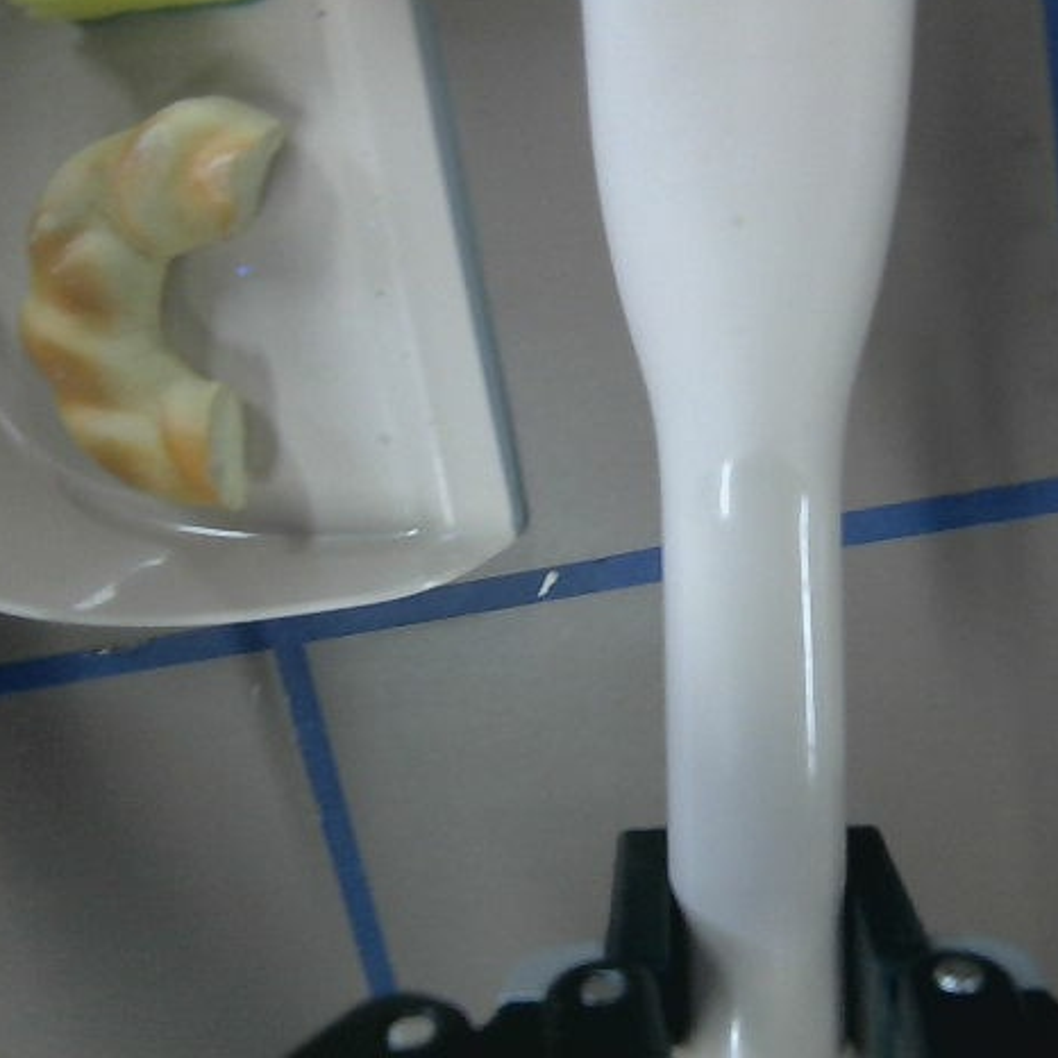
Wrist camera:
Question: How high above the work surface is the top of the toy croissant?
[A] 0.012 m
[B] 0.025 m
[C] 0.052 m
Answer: B

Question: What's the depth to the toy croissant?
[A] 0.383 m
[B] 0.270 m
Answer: B

